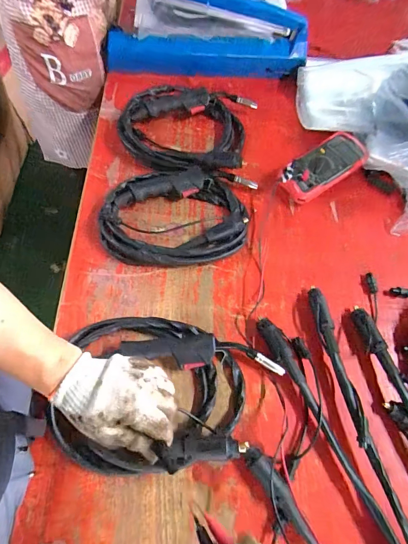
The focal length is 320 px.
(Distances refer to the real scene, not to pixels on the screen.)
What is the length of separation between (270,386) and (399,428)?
8.63 inches

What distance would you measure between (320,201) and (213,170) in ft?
0.785

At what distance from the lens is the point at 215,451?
1.542ft

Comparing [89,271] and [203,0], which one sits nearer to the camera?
[89,271]

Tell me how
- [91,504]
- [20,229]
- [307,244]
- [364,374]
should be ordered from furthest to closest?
1. [20,229]
2. [307,244]
3. [364,374]
4. [91,504]

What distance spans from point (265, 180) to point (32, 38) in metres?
0.608

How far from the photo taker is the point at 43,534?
1.475 ft

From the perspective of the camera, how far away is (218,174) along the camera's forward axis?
2.323 feet

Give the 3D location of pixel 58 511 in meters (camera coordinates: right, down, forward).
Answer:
(-0.207, 0.341, 0.460)

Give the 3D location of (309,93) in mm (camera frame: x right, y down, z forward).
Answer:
(272, -459, 835)

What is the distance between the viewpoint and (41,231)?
1.357 metres

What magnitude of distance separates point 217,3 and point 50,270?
3.650 feet

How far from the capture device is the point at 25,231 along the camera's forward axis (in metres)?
1.351

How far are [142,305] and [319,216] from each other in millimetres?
413

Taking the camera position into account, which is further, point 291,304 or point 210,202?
point 210,202

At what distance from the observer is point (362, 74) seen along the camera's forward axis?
2.609 feet

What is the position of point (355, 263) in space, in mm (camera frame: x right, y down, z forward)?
(308, -17, 660)

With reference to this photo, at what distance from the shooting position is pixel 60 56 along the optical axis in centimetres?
74.8

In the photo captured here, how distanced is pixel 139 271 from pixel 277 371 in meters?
0.309

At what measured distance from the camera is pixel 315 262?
65.8cm

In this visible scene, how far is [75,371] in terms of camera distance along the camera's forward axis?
0.366 metres

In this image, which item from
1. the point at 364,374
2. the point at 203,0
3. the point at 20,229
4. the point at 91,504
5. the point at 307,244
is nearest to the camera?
the point at 91,504

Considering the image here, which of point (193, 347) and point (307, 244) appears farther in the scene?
point (307, 244)
